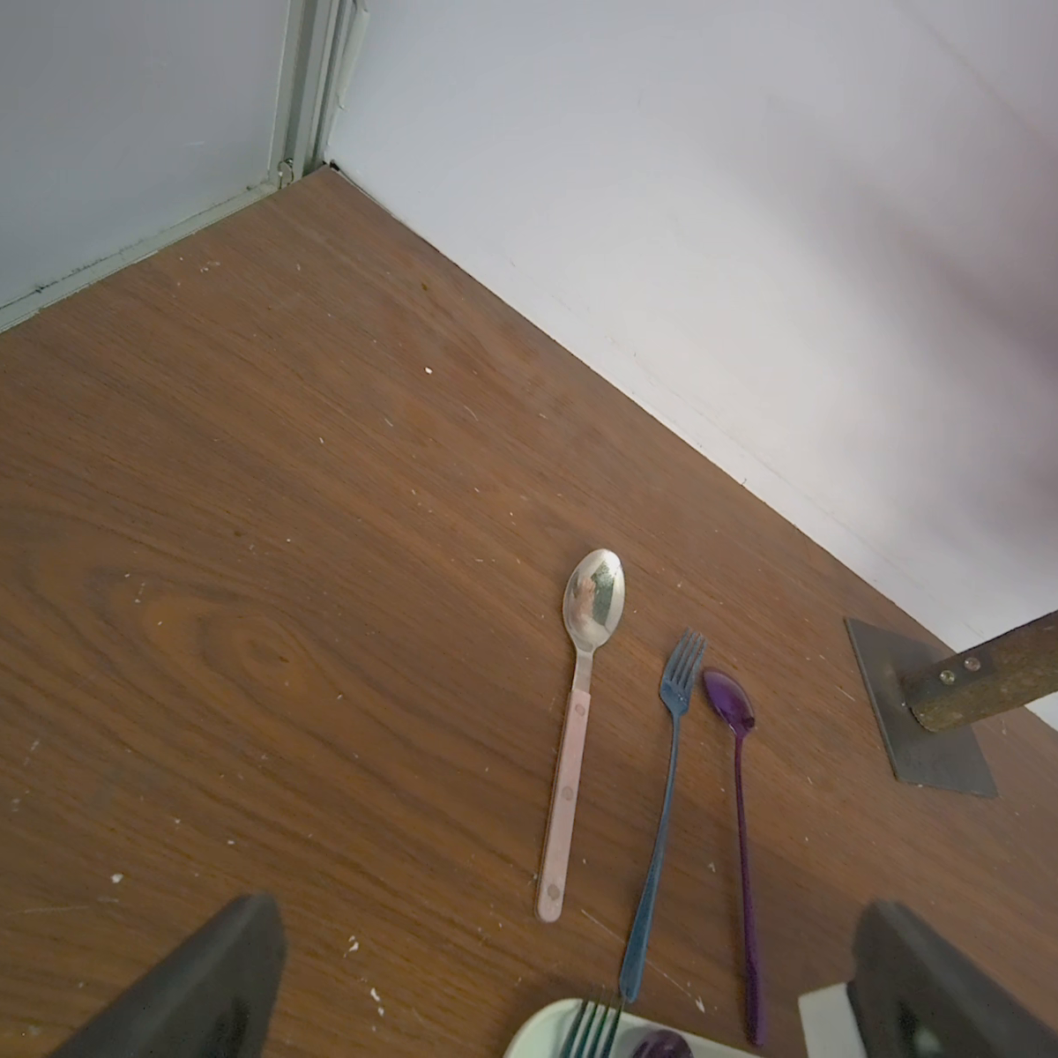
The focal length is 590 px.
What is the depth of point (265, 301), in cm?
41.9
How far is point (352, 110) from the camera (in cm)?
49.4
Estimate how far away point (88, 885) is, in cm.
21.9
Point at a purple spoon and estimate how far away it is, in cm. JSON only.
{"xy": [729, 699], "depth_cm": 42.4}
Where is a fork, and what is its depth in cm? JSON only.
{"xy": [688, 655], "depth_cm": 43.9}
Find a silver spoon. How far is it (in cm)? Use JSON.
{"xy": [593, 600], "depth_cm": 39.3}
